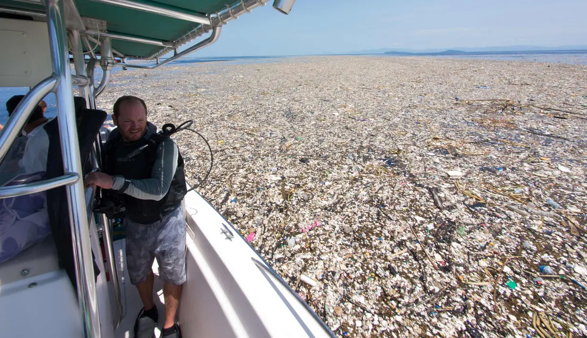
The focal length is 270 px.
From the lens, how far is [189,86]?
1259 cm

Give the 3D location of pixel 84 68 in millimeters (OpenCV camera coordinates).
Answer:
(-1169, -564, 1521)

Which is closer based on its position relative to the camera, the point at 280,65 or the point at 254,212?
the point at 254,212

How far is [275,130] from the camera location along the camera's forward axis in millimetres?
6133

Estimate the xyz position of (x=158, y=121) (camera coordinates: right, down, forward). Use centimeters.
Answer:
(-339, -119, 682)

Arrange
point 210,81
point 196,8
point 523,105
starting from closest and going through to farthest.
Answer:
point 196,8 → point 523,105 → point 210,81

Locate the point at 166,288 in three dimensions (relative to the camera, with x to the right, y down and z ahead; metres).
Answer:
(-0.84, 0.79, 1.79)

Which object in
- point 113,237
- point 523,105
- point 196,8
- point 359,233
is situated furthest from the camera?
point 523,105

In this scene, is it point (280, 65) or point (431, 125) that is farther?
point (280, 65)

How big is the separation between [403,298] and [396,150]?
3.17 meters

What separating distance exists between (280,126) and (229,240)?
4904 mm

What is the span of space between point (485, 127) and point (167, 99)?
9.40 m

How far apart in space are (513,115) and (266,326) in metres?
7.94

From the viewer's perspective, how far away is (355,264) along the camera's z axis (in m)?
2.48

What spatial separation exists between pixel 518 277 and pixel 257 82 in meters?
13.5

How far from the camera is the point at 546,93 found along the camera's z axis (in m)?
8.70

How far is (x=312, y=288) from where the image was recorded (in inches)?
89.2

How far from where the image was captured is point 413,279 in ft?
7.52

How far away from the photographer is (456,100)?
8281mm

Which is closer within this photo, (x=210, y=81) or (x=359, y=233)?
(x=359, y=233)

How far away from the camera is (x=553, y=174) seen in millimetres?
3807

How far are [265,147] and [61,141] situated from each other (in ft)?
14.2

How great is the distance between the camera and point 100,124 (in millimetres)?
1155
